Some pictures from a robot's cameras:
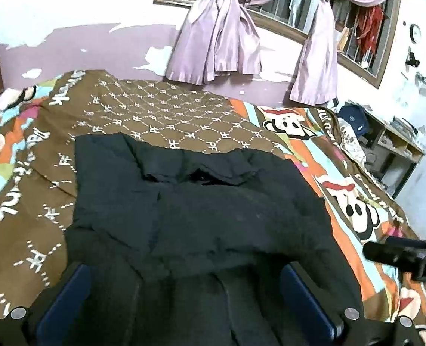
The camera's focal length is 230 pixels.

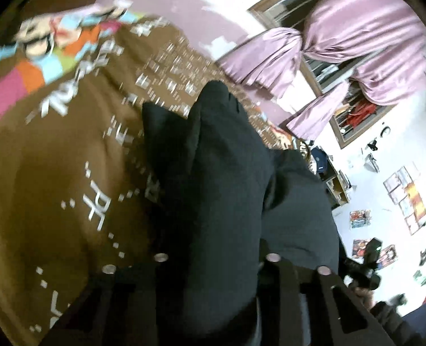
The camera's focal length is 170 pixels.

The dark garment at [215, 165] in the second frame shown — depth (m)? 0.106
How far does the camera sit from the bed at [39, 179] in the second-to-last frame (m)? 0.367
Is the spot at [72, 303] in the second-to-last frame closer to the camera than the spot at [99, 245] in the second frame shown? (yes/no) yes
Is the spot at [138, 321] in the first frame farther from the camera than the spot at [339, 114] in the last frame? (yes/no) no
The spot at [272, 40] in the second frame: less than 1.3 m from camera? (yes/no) yes
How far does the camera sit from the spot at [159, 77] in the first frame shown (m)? 1.144
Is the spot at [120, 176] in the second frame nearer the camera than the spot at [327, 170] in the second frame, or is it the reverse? spot at [120, 176] in the second frame
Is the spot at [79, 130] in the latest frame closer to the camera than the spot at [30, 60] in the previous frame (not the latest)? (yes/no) yes
